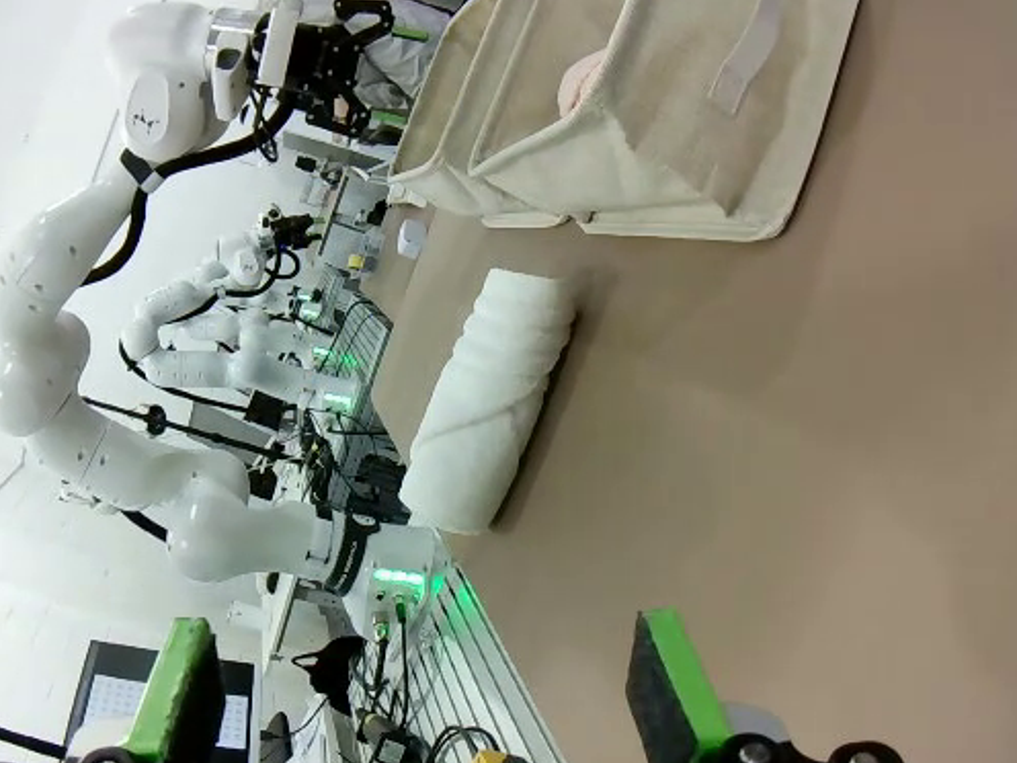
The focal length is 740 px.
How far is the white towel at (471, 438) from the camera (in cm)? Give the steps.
True size ≈ 21.1 cm
Edge pixels: (437, 529), (533, 278)
Size in pixels = sqrt((533 - 437)^2 + (529 - 278)^2) = 269 px
Depth = focal length * true size / size in pixels = 740 * 21.1 / 269 = 58.0 cm
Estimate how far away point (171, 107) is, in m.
0.70
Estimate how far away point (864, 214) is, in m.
0.31
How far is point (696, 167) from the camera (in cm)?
35.5
